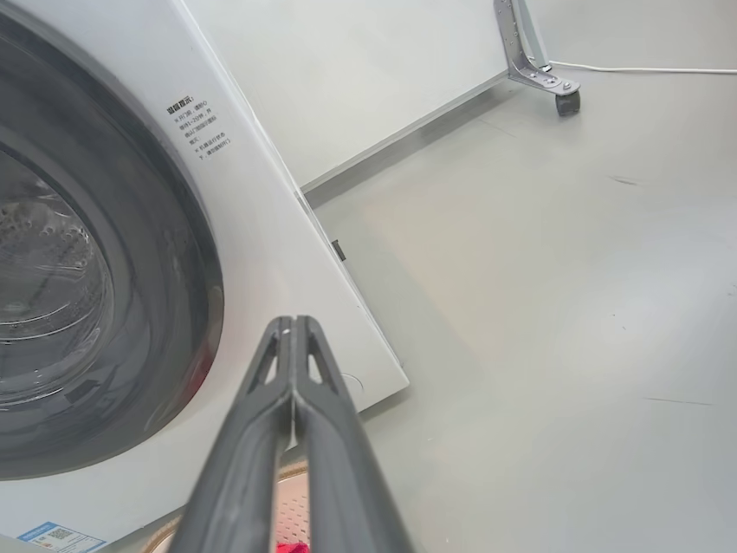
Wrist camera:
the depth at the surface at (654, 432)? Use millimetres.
It's 463mm away.

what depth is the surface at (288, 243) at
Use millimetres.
416mm, roughly.

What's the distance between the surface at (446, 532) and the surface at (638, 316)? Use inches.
~13.9in

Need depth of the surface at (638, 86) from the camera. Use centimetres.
Depth: 93.7cm.

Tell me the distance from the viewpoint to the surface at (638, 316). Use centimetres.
Roughly 57.2cm.

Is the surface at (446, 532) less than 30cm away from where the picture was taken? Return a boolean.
False

